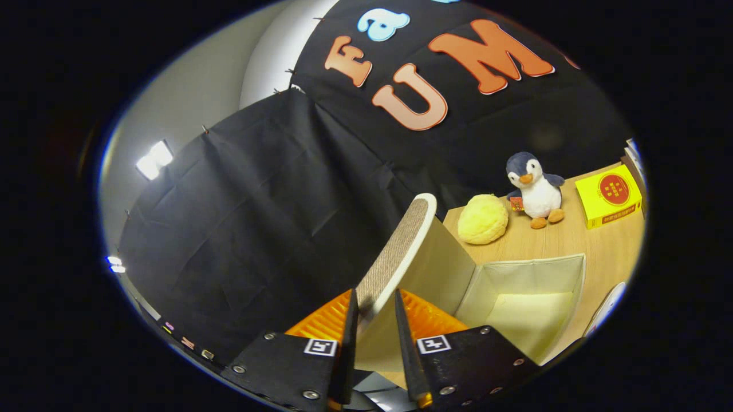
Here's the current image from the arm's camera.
I want to know how far the black cloth booth wall at (257,218) is from the camera. In centimetres, please. No need to be exact. Answer in JSON.
=> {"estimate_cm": 70}
What's the camera's distance to the spot at (491,131) (centimetres)? No need to be exact. Answer in JSON.
=> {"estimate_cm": 51}
Give the depth of the spot at (493,315) relative to the camera. In centimetres, please. No need to be exact. Answer in JSON.
=> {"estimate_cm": 27}
What's the z-distance of the spot at (433,138) from the camera (centimetres)? No need to be exact. Answer in JSON.
=> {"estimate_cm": 71}
Checking: how far is the spot at (450,310) from my camera right now (centimetres)? No need to be exact. Answer in JSON.
=> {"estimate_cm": 22}
Is the spot at (471,224) at a shallower depth than the spot at (382,225)? Answer in JSON.
=> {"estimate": true}
What's the 3D distance the spot at (491,131) to the black cloth booth wall at (257,218) (centimetres)? No need to be exact. Answer in JSON.
=> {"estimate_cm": 100}
